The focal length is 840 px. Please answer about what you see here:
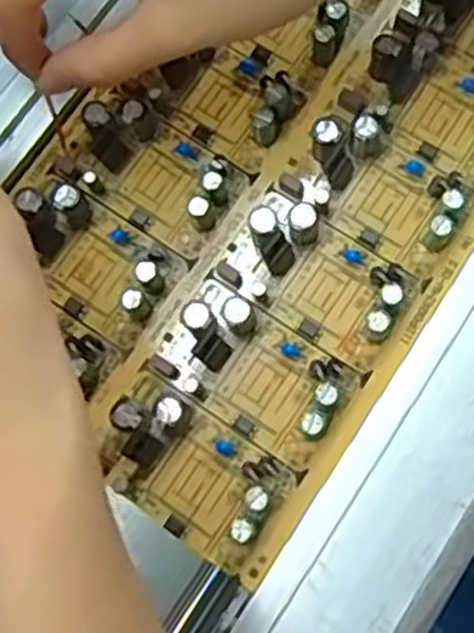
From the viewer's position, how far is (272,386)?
0.930 ft

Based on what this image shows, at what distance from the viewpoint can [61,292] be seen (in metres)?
0.295

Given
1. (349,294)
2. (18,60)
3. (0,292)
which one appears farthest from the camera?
(349,294)

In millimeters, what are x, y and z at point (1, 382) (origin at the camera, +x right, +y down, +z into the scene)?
(-51, 14, 185)

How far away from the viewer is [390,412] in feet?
0.887

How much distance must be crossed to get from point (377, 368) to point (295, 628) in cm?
8.4

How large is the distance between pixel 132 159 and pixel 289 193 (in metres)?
0.059

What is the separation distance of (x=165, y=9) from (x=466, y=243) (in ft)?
0.424

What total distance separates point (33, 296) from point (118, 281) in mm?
103

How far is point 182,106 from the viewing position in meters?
0.306

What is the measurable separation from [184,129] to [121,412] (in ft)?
0.347

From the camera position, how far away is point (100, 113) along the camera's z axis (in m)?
0.289

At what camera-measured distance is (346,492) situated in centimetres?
26.8

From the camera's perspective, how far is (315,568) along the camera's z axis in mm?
262

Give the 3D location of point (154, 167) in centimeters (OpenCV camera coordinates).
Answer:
(-3.0, -5.4, 30.2)

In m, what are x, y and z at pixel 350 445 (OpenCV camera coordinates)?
(0.037, 0.041, 0.274)

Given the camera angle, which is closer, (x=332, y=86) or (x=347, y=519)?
(x=347, y=519)

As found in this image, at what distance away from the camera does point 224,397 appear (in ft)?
0.932

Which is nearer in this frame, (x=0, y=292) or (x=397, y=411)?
(x=0, y=292)

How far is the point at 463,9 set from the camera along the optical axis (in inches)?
11.95

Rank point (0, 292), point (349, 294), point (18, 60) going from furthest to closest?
1. point (349, 294)
2. point (18, 60)
3. point (0, 292)

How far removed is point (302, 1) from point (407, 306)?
0.354 feet

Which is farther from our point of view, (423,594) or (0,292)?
(423,594)
